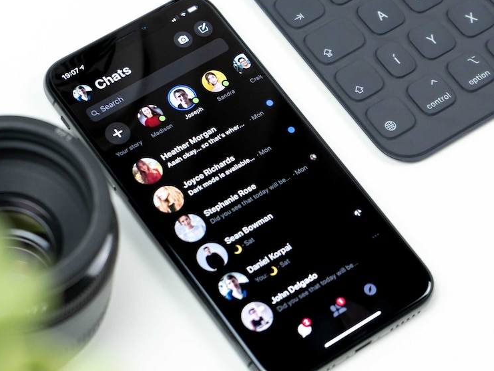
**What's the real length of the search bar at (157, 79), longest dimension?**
That's around 2.3 in.

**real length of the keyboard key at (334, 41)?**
It's about 0.8 in long.

